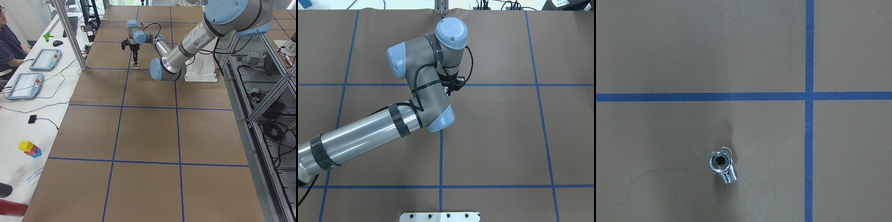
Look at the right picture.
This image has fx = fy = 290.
(1) From the spot at (750, 149), how far is the pipe at pixel (722, 166) in mm? No need to be exact.
Solution: 62 mm
(2) From this vantage point, how far off is the pipe at pixel (722, 166) in mm? No need to be exact.
Solution: 313 mm
(3) How much distance lies between the spot at (689, 212) and the spot at (884, 64), point to point in mm? No need to be exact.
Solution: 307 mm
(4) does the camera sit more than 500 mm from the spot at (750, 149)
Solution: no
(5) What depth would a depth sensor at the camera report for the spot at (785, 27) in mm? No need to be exact.
Solution: 356 mm
